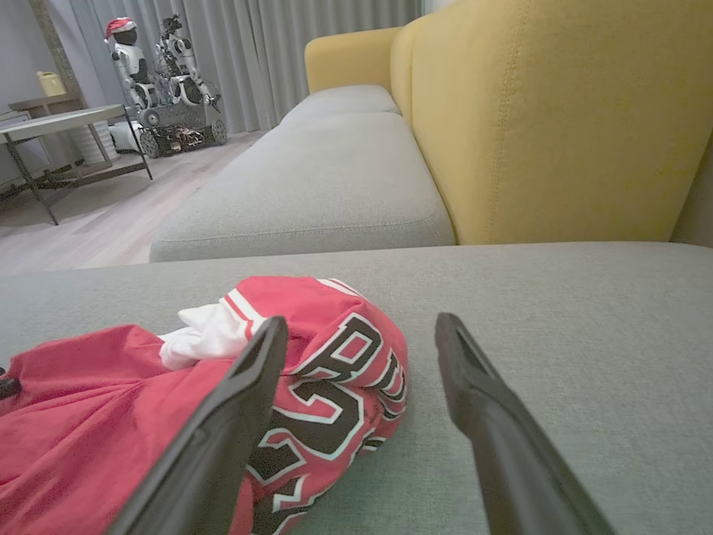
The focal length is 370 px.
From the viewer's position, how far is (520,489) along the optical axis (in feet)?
0.19

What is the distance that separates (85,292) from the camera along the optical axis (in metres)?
0.42

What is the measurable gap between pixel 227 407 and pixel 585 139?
55.7 centimetres

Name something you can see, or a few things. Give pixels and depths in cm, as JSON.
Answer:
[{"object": "yellow backrest", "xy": [547, 118], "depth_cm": 47.7}, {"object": "low table", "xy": [42, 123], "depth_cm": 178.7}, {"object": "garment", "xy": [64, 416], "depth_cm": 18.6}]

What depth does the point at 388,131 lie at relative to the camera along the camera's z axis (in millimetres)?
1153

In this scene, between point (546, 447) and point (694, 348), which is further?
point (694, 348)

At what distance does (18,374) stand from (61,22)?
13.975 feet

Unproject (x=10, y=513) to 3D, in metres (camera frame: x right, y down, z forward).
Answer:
(-0.156, 0.110, 0.147)

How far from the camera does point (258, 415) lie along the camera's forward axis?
0.08m

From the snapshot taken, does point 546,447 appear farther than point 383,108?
No

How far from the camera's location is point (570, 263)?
1.270 feet

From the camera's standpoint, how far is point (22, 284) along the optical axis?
478 mm

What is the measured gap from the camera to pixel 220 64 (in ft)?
11.37

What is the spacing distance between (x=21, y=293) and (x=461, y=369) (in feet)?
1.91

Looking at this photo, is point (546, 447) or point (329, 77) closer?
point (546, 447)

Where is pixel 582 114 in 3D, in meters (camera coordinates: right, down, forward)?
(0.284, -0.192, 0.469)

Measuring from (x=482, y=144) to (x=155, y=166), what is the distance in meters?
2.88

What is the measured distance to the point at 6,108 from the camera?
2.52 m
